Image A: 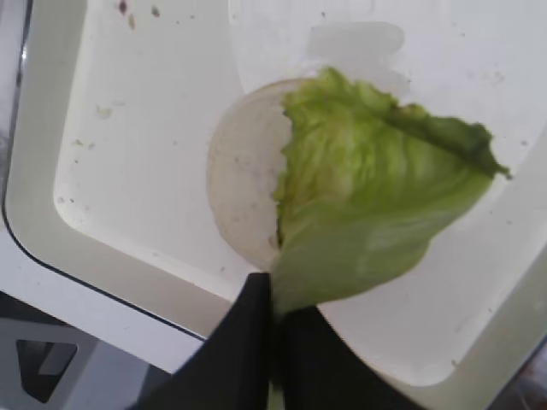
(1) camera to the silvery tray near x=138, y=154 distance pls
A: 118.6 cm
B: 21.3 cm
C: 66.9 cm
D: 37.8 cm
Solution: B
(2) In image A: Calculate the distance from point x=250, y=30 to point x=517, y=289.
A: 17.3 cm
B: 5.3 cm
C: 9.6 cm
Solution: A
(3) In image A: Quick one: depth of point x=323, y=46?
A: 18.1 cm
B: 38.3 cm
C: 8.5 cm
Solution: A
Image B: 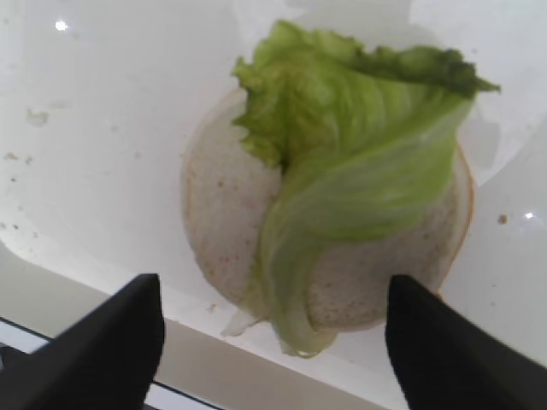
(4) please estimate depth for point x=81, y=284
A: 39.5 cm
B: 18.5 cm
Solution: B
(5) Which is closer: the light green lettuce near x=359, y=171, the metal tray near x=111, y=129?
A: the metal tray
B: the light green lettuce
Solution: B
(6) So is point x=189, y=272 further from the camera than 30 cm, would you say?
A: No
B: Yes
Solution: A
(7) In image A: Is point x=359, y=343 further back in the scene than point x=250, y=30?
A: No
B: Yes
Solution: B
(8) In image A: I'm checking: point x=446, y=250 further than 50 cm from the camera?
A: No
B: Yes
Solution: A
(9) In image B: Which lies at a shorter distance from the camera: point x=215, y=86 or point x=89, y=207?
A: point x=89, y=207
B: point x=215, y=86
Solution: B
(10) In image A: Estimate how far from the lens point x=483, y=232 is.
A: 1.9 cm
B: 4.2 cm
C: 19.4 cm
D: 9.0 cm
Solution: C
